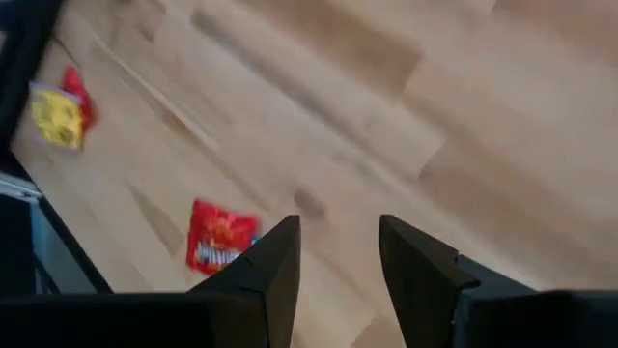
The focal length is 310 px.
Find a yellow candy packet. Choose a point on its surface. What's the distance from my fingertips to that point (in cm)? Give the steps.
Where the fingertips would meet: pixel (345, 227), depth ~ 10.9 cm
Yellow candy packet: pixel (56, 112), depth ~ 39.5 cm
Forward = object depth - fingertip depth = 39.5 - 10.9 = 28.6 cm
Right of the fingertips ~ -34.0 cm
Down from the fingertips ~ -9.7 cm
Straight-line distance = sqrt(forward**2 + right**2 + down**2) = sqrt(28.6**2 + (-34.0)**2 + (-9.7)**2) = 45.5 cm
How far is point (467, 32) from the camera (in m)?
0.220
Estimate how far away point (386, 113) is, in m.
0.244
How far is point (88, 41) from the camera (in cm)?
39.7
